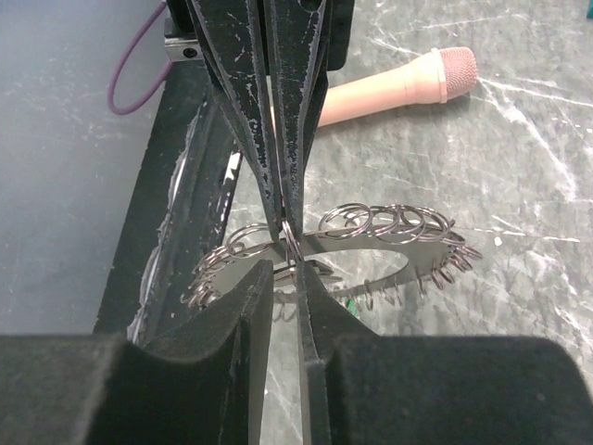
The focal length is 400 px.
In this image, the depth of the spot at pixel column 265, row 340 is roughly 121 millimeters.
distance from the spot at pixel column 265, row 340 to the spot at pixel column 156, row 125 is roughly 407 millimeters
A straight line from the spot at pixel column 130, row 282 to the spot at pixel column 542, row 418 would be 438 millimeters long.
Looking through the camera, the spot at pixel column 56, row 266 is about 453 millimeters away.
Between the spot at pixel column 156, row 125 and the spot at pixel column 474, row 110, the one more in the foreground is the spot at pixel column 474, row 110.
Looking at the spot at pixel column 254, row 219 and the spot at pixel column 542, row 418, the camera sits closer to the spot at pixel column 542, row 418.
